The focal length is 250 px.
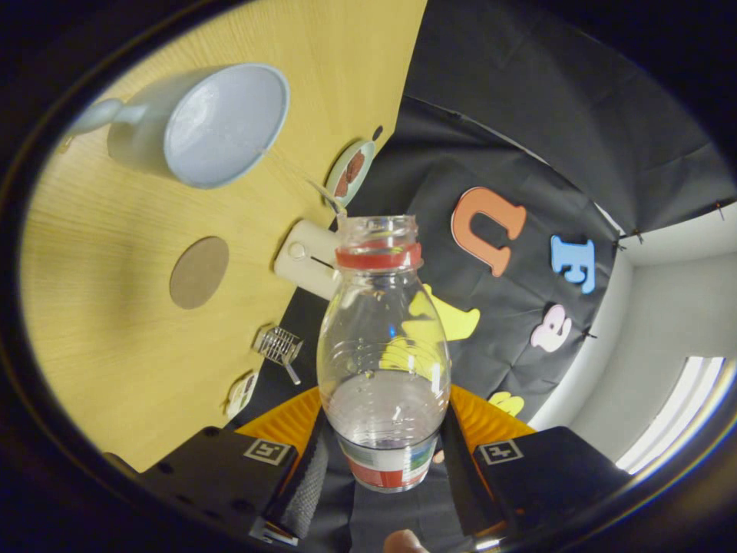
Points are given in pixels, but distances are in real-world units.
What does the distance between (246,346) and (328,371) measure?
560mm

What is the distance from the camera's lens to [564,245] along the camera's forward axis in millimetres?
923

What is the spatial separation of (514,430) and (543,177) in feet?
3.96

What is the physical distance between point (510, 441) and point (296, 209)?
511mm

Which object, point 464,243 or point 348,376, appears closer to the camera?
point 348,376

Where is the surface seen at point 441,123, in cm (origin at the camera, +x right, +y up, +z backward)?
(27.2, 70.3, -79.4)

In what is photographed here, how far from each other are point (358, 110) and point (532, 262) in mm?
916

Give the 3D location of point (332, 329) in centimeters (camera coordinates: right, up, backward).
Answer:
(-1.4, -2.4, -9.6)

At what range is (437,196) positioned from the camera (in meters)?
0.81

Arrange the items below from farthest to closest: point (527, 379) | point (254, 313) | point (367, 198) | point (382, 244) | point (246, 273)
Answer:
point (527, 379) > point (367, 198) > point (254, 313) > point (246, 273) > point (382, 244)

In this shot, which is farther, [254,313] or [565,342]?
[565,342]

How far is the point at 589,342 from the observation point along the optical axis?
3.533ft

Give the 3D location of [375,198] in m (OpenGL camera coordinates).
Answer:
(0.018, 0.292, -0.787)

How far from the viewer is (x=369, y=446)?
0.09m

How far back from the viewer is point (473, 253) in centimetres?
84.9

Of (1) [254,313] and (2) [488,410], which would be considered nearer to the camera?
(2) [488,410]

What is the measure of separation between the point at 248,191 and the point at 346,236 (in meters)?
0.31

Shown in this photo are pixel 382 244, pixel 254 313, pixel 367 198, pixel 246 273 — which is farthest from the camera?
pixel 367 198

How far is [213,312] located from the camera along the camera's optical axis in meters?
0.37

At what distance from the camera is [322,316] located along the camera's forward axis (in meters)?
0.79

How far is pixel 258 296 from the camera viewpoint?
0.51 meters

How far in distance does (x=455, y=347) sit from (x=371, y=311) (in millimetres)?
893

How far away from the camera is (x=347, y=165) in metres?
0.50
